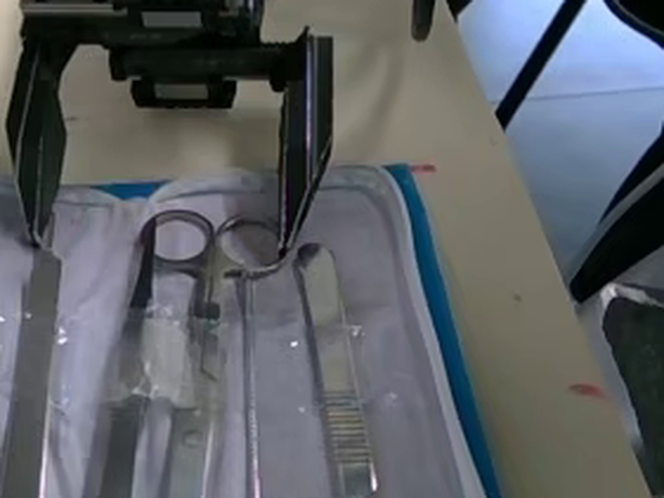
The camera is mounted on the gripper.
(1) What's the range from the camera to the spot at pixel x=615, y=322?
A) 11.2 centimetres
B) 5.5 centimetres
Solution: A
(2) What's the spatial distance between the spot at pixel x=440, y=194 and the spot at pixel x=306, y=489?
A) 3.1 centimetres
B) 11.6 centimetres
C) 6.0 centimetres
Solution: B
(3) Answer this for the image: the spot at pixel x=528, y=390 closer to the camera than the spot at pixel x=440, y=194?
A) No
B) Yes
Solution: B
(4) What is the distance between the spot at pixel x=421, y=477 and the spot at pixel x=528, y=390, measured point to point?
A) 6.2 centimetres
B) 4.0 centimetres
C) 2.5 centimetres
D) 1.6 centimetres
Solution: B
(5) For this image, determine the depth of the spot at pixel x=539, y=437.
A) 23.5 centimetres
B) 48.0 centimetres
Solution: A
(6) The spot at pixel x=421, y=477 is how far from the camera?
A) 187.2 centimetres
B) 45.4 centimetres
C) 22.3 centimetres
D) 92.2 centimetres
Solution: C
